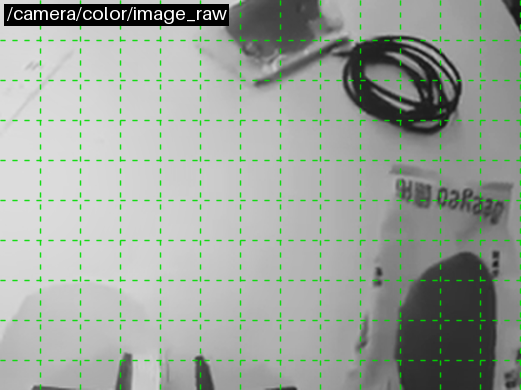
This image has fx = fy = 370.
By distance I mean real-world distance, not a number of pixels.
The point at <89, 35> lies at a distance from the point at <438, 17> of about 17.0 inches.
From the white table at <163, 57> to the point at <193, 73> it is 1.8 inches.
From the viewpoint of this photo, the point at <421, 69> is 12.8 inches away.
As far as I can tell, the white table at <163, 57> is 13.2 inches from the camera.
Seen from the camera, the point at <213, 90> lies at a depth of 12.1 inches.
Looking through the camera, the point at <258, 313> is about 8.2 inches away.
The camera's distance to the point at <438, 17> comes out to 15.0 inches.
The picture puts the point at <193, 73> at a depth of 12.6 inches.
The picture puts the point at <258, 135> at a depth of 10.9 inches.
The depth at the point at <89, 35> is 14.6 inches.
